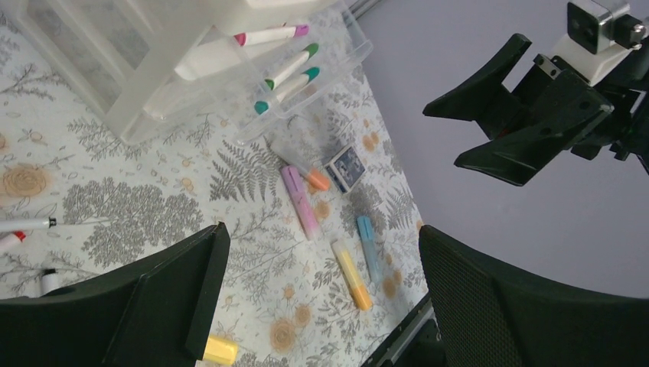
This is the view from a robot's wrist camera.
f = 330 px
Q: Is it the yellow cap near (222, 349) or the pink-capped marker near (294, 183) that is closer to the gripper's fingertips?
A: the yellow cap
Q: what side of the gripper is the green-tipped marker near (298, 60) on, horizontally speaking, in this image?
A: left
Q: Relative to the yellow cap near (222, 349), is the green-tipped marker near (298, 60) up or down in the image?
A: up
